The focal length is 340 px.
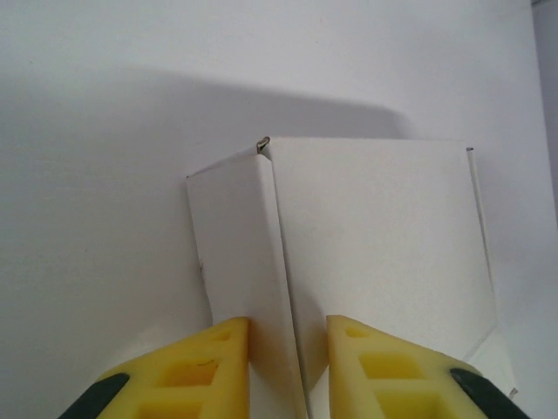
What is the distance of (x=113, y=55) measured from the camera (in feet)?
0.339

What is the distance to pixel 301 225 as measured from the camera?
92 millimetres

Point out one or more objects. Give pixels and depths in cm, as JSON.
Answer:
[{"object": "paper box", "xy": [375, 245], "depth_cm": 11.3}]

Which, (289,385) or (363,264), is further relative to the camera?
(363,264)

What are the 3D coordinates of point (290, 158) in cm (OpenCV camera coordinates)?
(0.4, -1.4, 9.2)

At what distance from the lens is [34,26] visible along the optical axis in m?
0.090

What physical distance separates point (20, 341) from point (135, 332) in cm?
2.8

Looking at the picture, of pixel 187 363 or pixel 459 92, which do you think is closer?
pixel 187 363

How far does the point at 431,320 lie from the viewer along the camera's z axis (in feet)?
0.436

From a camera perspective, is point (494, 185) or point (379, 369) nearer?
point (379, 369)

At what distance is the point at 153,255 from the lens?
0.353ft

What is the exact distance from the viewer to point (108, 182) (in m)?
0.100

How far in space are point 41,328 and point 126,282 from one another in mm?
23

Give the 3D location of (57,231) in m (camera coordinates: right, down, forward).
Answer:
(-0.058, 0.006, 0.090)

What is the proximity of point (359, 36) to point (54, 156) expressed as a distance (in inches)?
6.95

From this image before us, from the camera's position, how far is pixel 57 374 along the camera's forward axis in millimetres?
88

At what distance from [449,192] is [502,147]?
304 millimetres

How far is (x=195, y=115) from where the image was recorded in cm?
12.1
